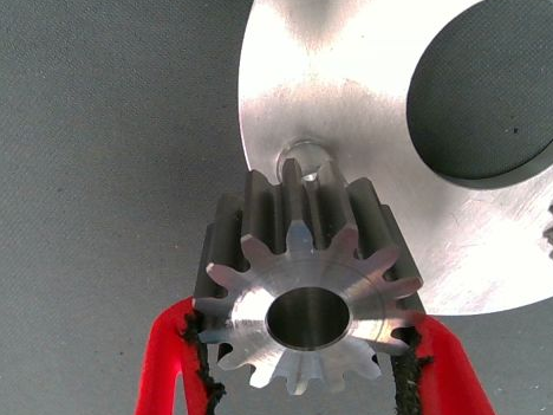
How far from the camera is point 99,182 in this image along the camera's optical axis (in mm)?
126

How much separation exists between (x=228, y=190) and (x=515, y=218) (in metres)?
0.08

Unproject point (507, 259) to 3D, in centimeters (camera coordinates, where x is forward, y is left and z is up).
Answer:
(13.7, -6.7, -1.5)

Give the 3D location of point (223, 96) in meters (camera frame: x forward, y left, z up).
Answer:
(0.119, 0.014, 0.029)

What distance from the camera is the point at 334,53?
0.11m

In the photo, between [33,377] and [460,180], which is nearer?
[460,180]

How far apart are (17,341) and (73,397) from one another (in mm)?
29

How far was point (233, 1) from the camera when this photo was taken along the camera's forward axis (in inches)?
4.33

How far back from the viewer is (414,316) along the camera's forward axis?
8.6 centimetres

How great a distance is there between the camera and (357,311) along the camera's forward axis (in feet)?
0.28

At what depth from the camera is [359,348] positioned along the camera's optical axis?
89 millimetres

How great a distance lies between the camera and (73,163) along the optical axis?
0.403ft

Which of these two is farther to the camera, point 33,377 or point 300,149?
point 33,377

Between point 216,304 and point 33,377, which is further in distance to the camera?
point 33,377

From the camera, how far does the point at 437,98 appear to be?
123 millimetres

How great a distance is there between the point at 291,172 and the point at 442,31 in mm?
55

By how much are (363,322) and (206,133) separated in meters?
0.07

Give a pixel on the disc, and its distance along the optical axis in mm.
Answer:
(363, 71), 111 mm

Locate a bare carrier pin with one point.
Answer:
(304, 159)
